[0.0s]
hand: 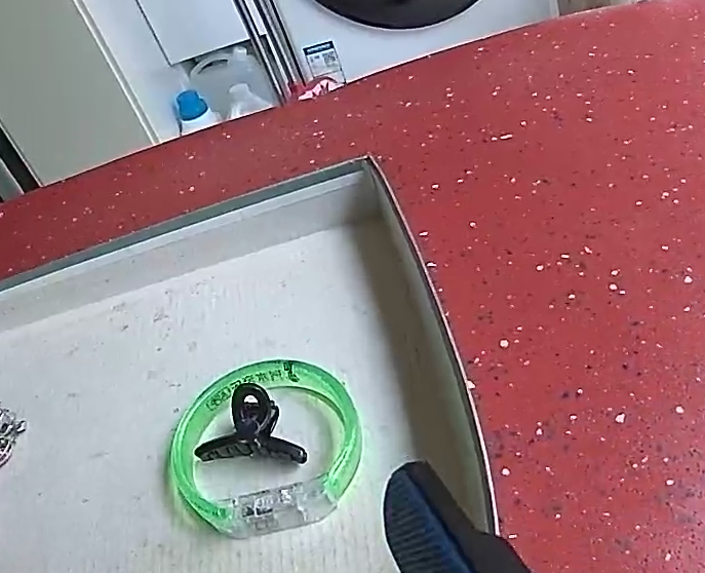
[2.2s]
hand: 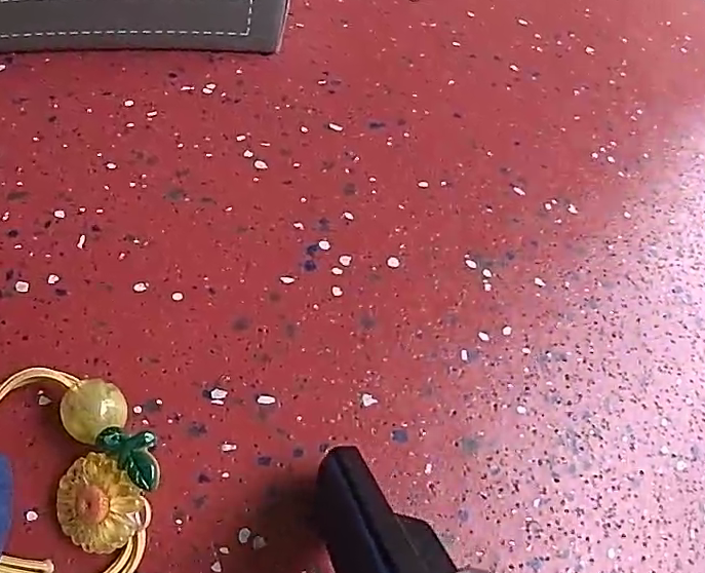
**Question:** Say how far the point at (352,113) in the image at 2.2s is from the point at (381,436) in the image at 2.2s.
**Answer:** About 10.2cm.

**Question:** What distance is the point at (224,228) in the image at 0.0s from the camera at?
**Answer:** The camera is 32.0cm from the point at (224,228) in the image at 0.0s.

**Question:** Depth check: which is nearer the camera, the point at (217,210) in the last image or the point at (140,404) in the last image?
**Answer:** The point at (140,404) in the last image is closer to the camera.

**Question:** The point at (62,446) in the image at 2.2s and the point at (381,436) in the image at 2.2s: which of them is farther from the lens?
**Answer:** The point at (381,436) in the image at 2.2s is deeper.

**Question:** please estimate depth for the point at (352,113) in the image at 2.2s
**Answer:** Roughly 19.3cm.

